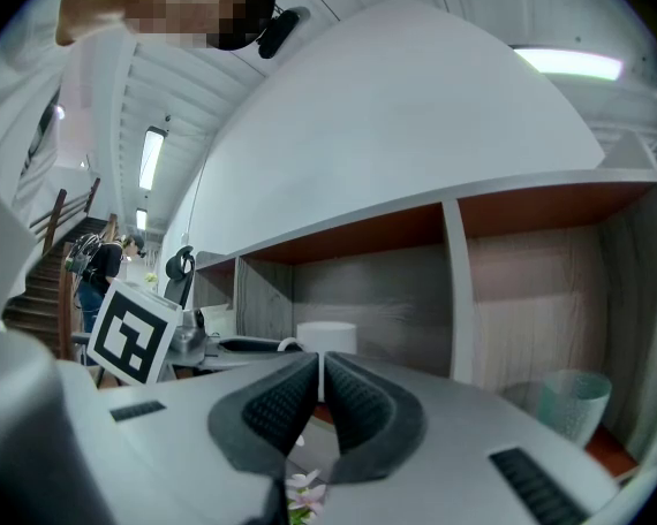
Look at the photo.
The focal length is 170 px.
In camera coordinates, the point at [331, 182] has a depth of 15 inches.
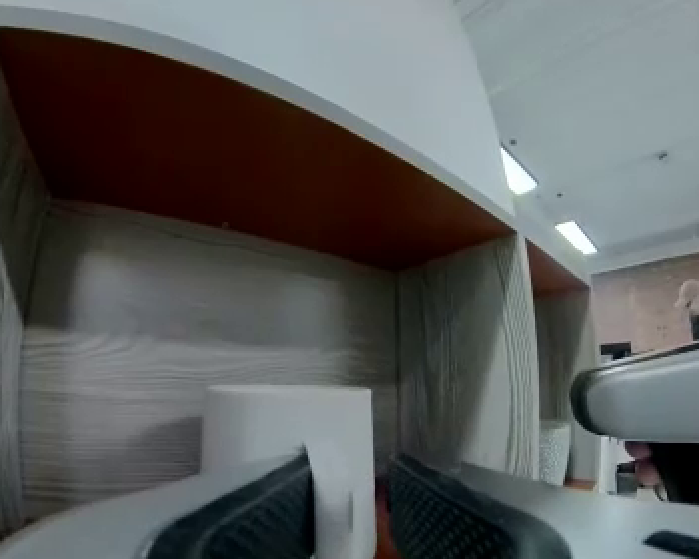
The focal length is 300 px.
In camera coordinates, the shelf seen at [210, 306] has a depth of 8 inches.
